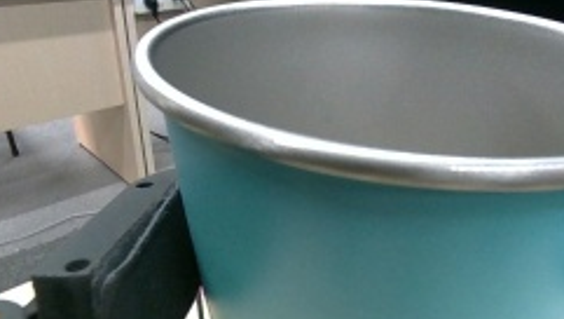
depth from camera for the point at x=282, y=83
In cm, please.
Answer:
12.2 centimeters.
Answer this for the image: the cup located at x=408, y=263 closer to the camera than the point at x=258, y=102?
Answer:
Yep.
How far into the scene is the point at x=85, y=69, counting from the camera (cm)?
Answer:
153.2 centimeters.
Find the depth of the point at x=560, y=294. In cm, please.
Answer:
6.0 centimeters.
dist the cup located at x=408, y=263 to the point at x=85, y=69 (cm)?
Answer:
160.5 centimeters.
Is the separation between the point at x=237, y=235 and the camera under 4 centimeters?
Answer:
Nope.
